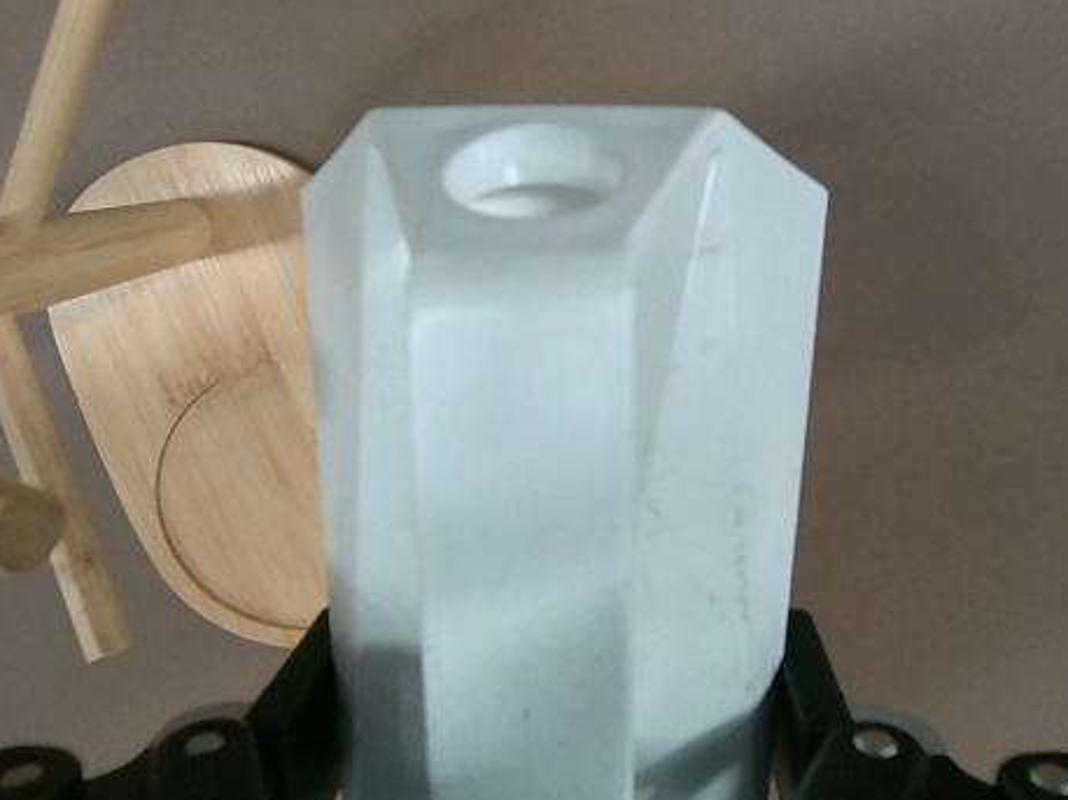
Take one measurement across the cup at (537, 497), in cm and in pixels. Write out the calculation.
Actual size ~ 6.2 cm
Endpoints: (325, 497), (798, 497)
Size in pixels = 798 - 325 = 473 px
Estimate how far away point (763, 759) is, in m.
0.132
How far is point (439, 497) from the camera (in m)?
0.090
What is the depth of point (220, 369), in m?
0.366
